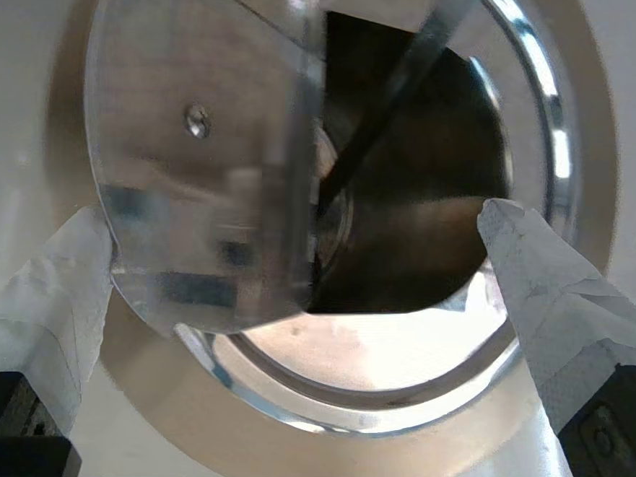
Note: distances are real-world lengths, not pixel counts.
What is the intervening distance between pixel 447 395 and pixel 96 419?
0.552ft

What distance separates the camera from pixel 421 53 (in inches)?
9.15

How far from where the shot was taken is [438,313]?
9.61 inches

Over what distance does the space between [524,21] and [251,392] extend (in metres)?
0.23

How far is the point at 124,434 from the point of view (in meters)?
0.18

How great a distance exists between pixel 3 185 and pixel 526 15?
263 mm

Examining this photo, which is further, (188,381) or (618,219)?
(618,219)

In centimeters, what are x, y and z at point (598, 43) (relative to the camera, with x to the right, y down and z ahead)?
(16.1, -11.3, 29.3)

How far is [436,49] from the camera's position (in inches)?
9.29

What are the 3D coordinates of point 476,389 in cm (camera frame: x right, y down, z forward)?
(8.2, 7.9, 25.7)

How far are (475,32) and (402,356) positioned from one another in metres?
0.17

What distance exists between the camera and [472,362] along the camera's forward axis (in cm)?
25.5

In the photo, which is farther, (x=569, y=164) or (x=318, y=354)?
(x=569, y=164)

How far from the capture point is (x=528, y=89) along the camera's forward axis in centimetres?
26.9

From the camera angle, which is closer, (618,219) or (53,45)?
(53,45)

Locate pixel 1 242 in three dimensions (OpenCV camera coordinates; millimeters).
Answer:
(-117, 1, 161)

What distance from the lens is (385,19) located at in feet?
0.73

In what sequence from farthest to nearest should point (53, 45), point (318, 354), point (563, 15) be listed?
point (563, 15)
point (318, 354)
point (53, 45)

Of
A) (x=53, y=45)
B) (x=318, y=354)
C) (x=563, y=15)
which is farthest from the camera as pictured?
(x=563, y=15)

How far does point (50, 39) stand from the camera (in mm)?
166

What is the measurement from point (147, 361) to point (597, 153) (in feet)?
0.90

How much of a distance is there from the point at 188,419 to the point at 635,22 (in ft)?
1.11

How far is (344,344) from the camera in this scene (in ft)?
0.73
